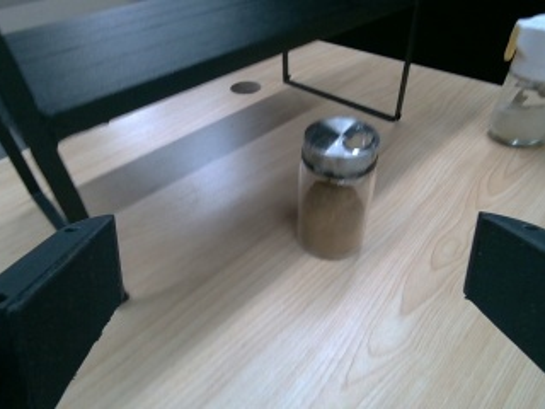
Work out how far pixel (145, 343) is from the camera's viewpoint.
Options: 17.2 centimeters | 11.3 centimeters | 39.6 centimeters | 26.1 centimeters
26.1 centimeters
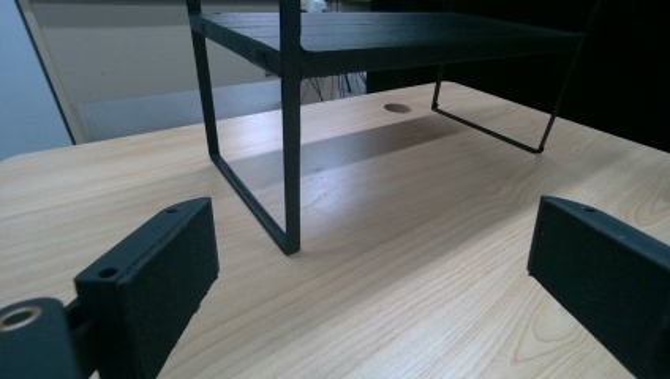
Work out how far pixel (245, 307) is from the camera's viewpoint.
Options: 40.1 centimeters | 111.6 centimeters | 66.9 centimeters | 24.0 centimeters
24.0 centimeters
